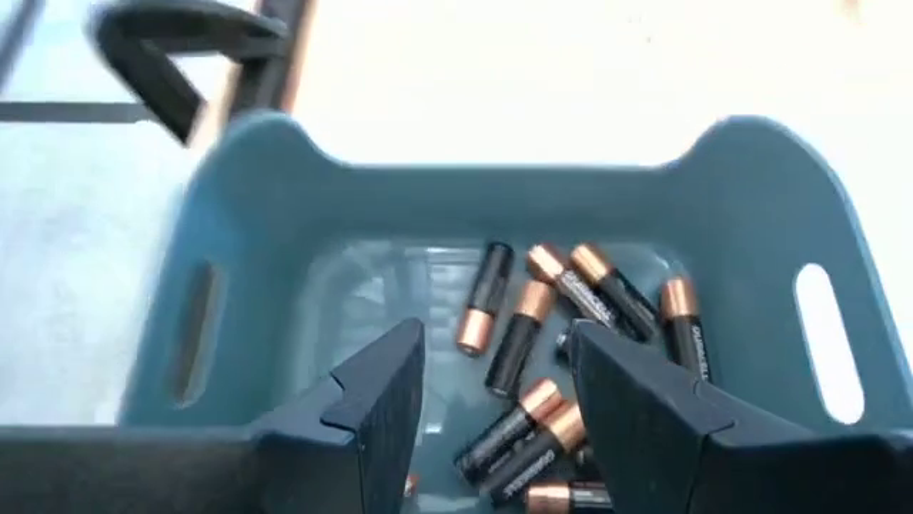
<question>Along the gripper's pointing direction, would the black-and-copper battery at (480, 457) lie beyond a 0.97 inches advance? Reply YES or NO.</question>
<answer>YES</answer>
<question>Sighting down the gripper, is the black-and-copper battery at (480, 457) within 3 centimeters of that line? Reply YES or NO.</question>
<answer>NO</answer>
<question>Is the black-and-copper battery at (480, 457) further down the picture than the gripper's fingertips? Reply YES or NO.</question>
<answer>YES</answer>
